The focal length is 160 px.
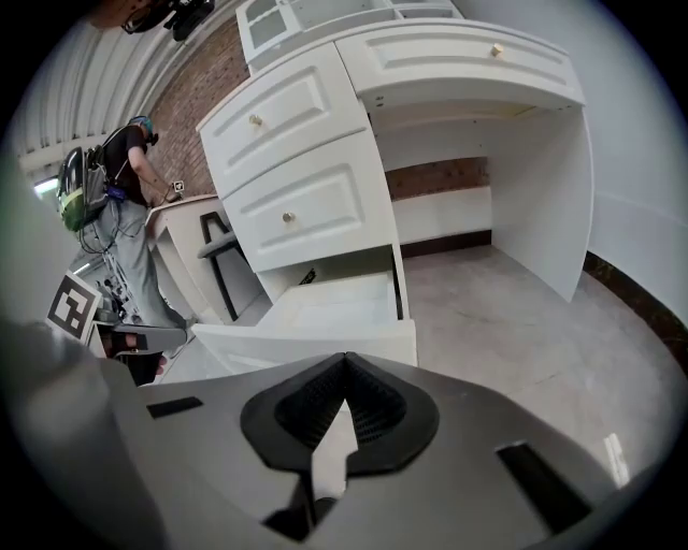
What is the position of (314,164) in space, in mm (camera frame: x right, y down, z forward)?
(-59, -202, 268)

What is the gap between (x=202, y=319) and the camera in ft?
2.865

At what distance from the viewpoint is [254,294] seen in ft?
3.391

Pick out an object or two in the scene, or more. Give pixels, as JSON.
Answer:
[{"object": "backpack", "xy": [73, 191]}, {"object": "drawer", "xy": [328, 313]}]

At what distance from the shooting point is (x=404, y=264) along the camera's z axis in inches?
34.11

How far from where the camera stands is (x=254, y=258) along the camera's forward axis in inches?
15.76

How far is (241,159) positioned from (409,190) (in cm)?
78.6

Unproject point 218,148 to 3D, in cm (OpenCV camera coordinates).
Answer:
(-30.7, -30.0, 27.3)

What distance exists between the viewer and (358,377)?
8.8cm

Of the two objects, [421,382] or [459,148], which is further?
[459,148]

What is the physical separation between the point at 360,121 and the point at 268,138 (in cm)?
18.6

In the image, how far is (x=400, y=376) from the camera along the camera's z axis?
2.85 inches

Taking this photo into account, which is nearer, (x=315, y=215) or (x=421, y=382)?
(x=421, y=382)

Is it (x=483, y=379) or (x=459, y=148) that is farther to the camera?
(x=459, y=148)

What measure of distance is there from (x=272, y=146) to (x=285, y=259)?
25.0 centimetres

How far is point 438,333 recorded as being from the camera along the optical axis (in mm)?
425

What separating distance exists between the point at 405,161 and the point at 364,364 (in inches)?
35.71

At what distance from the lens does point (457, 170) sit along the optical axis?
675 millimetres
